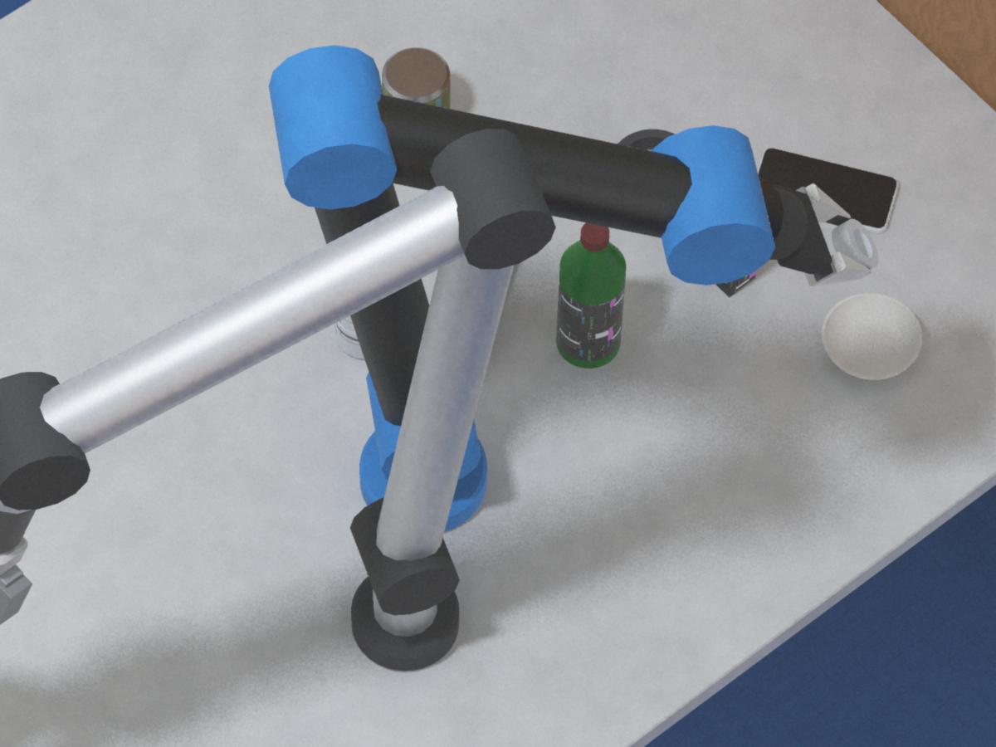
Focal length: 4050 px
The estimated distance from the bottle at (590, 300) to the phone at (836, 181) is 0.39 m.
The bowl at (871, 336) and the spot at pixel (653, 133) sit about 0.34 m from each other.
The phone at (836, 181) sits 4.43 m from the camera.
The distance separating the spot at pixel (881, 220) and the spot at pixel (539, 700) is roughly 0.69 m.
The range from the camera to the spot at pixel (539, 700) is 4.10 m.
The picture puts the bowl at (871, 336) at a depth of 4.33 m.
